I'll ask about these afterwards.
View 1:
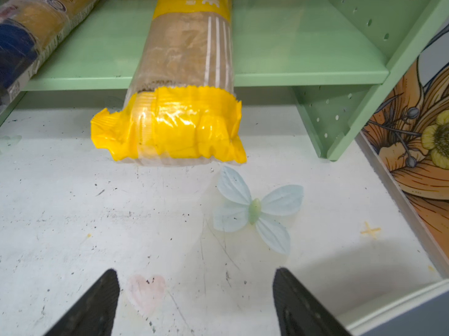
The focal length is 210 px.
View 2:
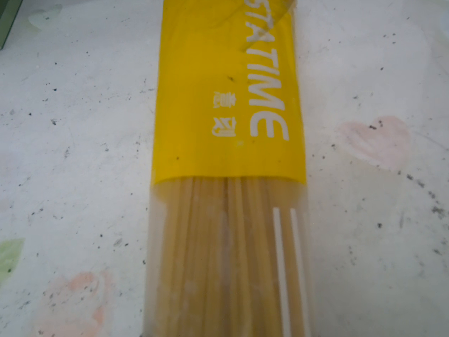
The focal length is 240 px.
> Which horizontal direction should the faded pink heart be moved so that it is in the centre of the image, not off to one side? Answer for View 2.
Left.
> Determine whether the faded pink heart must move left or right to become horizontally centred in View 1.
Right.
